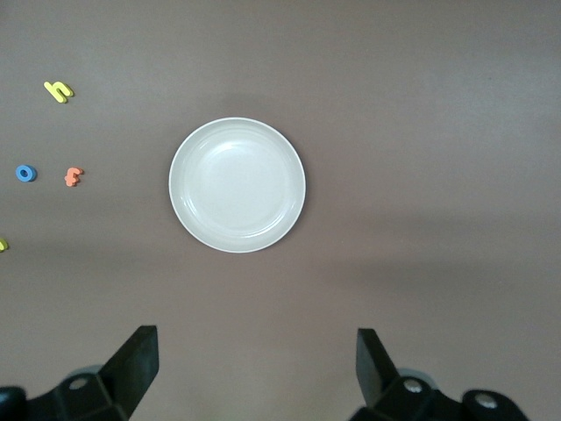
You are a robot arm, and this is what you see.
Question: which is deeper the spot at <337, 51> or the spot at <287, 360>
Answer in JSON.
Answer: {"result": "spot at <287, 360>"}

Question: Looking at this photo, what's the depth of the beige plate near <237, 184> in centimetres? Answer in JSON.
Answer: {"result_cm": 51.3}

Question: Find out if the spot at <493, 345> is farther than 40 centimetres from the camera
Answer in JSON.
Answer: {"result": true}

